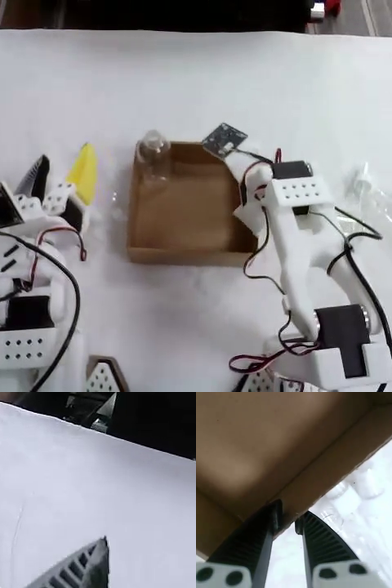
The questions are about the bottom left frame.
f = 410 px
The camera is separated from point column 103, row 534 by 381 millimeters.
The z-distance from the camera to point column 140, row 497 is 440 millimeters.
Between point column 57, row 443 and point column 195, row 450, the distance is 303 millimeters.
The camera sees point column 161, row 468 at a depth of 496 millimeters.
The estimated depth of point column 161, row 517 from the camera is 418 millimeters.
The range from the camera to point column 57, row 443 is 492 millimeters.
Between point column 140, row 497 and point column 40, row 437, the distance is 147 millimeters.
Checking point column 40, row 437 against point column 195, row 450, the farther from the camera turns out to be point column 195, row 450.
